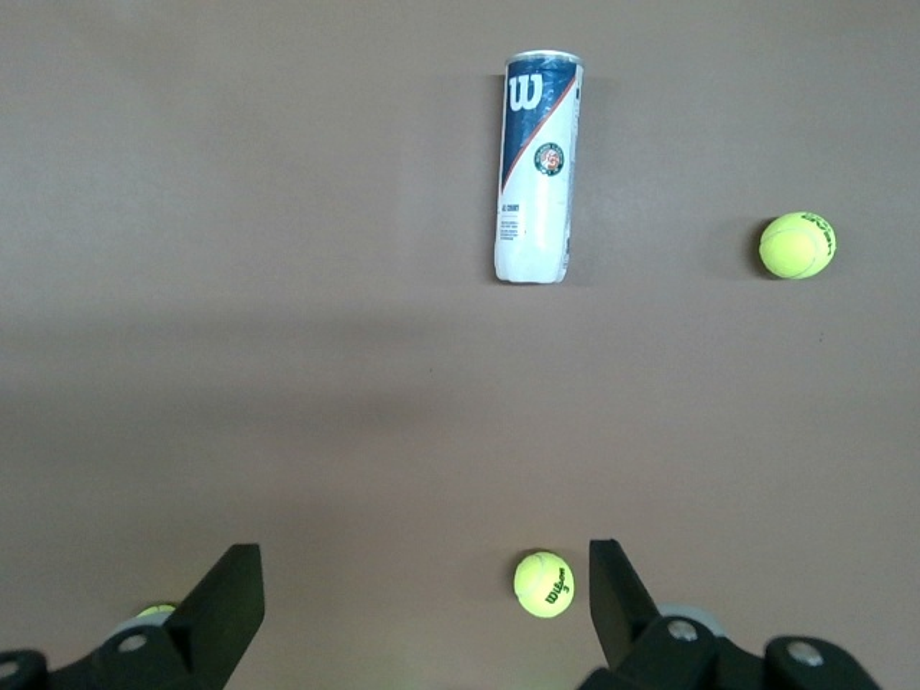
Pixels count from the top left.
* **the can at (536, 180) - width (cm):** 6.9
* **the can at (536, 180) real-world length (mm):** 206
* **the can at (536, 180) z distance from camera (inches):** 20.3
